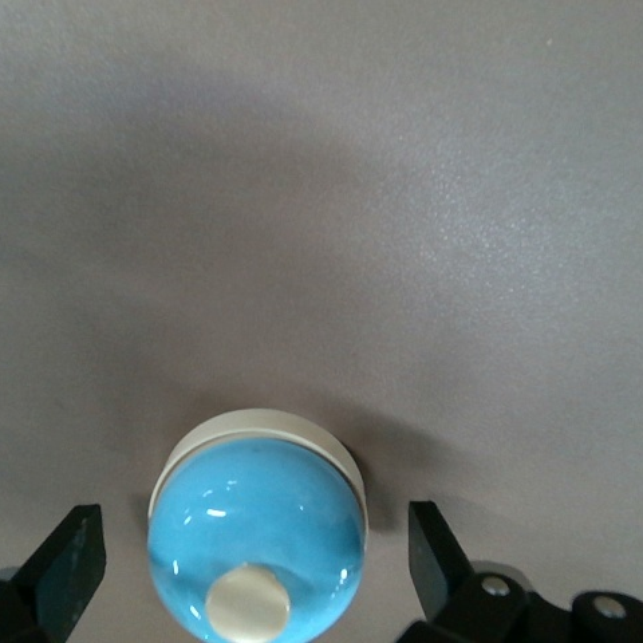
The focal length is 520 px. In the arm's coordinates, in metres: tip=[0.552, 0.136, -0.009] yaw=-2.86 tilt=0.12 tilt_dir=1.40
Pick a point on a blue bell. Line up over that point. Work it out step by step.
Blue bell: pixel (256, 529)
Where the gripper would land: (255, 512)
Offset right in the picture: about 0.004 m
Offset up in the picture: about 0.022 m, after correcting for the viewing angle (in raw pixels, the point is below the landing spot)
Picture right, in the arm's axes = (cos(yaw), sin(yaw)) = (cos(-2.86), sin(-2.86)) = (-0.961, -0.278)
Picture up, in the arm's axes = (-sin(yaw), cos(yaw)) = (0.278, -0.961)
Move = offset right * picture right + offset up * picture up = 0.004 * (-0.961, -0.278) + 0.022 * (0.278, -0.961) = (0.002, -0.022) m
New position = tip + move = (0.552, 0.136) + (0.002, -0.022) = (0.554, 0.114) m
Length of the move = sqrt(0.002^2 + (-0.022)^2) = 0.022 m
Lined up before moving (within 0.02 m)? 0.022 >= 0.02, so no
